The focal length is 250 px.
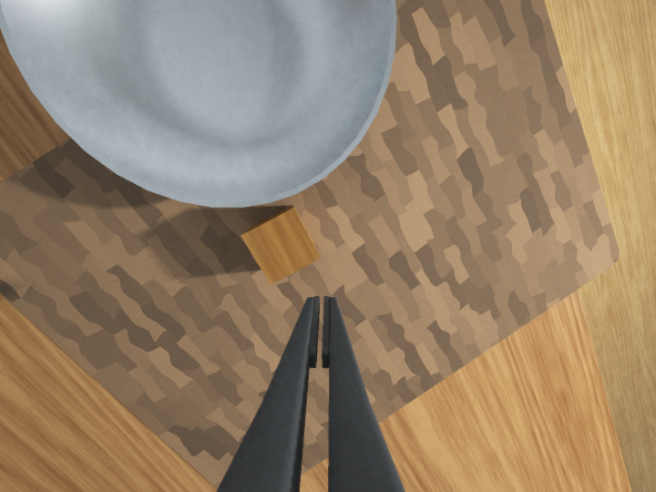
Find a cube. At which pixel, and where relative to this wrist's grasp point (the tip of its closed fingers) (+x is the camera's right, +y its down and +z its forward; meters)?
[281, 245], offset (-0.024, -0.023, 0.040)

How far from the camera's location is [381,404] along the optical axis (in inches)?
8.51

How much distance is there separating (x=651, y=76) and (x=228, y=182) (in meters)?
1.70

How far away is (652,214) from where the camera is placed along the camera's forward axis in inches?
44.53

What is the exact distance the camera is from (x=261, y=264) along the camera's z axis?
144 mm

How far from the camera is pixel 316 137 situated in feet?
0.49

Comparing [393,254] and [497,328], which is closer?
[393,254]

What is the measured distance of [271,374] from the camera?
0.640 ft

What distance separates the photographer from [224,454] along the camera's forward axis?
203mm

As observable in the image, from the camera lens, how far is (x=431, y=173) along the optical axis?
182 millimetres

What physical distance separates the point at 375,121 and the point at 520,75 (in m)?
0.11

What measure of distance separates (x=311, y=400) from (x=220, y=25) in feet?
0.85

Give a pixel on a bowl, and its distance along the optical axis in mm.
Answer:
[209, 87], 148 mm

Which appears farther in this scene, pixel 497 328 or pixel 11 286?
pixel 497 328

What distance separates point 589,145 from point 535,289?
1.26 metres

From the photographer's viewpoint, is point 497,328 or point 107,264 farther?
point 497,328

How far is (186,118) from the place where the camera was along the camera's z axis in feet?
0.49

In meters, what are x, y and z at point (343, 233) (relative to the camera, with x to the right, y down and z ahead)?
(0.011, -0.009, 0.181)

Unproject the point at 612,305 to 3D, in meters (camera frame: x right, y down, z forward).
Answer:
(1.348, 0.282, 1.203)
